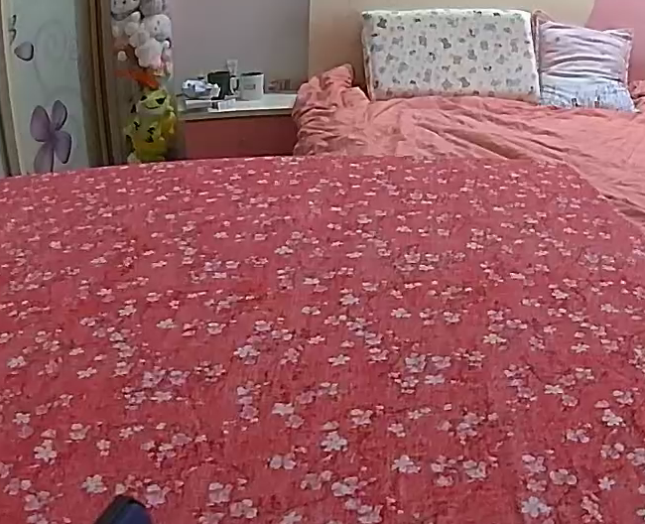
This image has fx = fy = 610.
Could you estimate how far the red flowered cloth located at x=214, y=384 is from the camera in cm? 31 cm.
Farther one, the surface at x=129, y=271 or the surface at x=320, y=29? The surface at x=320, y=29.
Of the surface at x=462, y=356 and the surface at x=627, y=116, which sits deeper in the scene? The surface at x=627, y=116.
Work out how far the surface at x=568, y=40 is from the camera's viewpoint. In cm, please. 220 cm.
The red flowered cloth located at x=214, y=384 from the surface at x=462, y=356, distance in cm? 14 cm.
